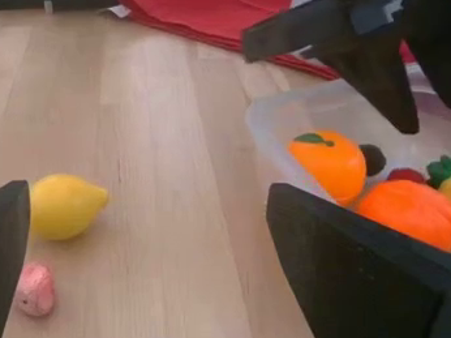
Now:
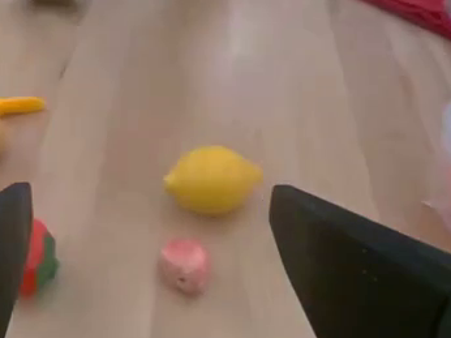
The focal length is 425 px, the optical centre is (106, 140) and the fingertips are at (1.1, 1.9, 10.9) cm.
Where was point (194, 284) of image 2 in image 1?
[36, 304]
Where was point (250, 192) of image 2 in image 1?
[97, 214]
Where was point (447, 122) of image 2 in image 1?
[248, 121]
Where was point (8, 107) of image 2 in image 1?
out of view
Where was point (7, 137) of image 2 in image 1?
out of view
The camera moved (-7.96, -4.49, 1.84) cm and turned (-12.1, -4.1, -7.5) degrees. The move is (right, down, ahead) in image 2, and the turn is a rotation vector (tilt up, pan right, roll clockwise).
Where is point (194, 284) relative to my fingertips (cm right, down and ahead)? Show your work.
Match in image 1: (36, 304)
Lens distortion: small
Corrected for the turn = (36, 304) rotated by (12.1, 4.1, 7.5) degrees = (56, 199)
Shift in x = 56 − 194 = -138 px
Pixels from centre = 56 − 106 = -50 px
Depth = (focal length × move right − pixels from centre × move ahead) ÷ shift = (425 × (-7.96) − (-50) × 1.84) ÷ (-138) = (-3383 − (-92)) ÷ (-138) = -3291 ÷ (-138) = 23.8 cm
Right of the camera = (x − centre x) × depth ÷ focal length = (194 − 106) × 23.8 ÷ 425 = 4.9 cm
Down from the camera = (y − centre y) × depth ÷ focal length = (284 − 140) × 23.8 ÷ 425 = 8.1 cm
Offset = (right, down, depth) − fingertips = (4.9, 8.1, 23.8) − (1.1, 1.9, 10.9) = (3.8, 6.2, 12.9) cm
Between the fingers? no
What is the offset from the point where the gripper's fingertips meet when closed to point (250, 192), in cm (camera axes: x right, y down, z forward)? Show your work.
Match in image 1: (97, 214)
Lens distortion: small
Corrected for the turn = (97, 214) rotated by (12.1, 4.1, 7.5) degrees = (124, 124)
Shift in x = 124 − 250 = -126 px
Pixels from centre = 124 − 106 = 18 px
Depth = (focal length × move right − pixels from centre × move ahead) ÷ shift = (425 × (-7.96) − 18 × 1.84) ÷ (-126) = (-3383 − 33.12) ÷ (-126) = -3416.12 ÷ (-126) = 27.1 cm
Right of the camera = (x − centre x) × depth ÷ focal length = (250 − 106) × 27.1 ÷ 425 = 9.2 cm
Down from the camera = (y − centre y) × depth ÷ focal length = (192 − 140) × 27.1 ÷ 425 = 3.3 cm
Offset = (right, down, depth) − fingertips = (9.2, 3.3, 27.1) − (1.1, 1.9, 10.9) = (8.1, 1.4, 16.2) cm
Between the fingers? no
